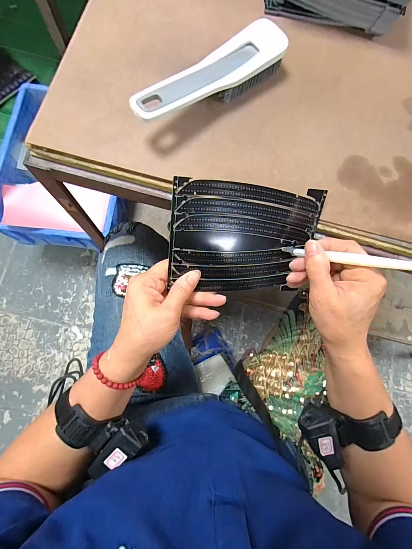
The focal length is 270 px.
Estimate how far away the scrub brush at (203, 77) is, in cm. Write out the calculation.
Edges: (144, 120), (285, 34)
Real size across the view ≈ 17.7 cm
Size in the image = √((285 - 144)² + (120 - 34)²) = 165 px
Depth = focal length × real size / size in the image = 270 × 17.7 / 165 = 29.0 cm
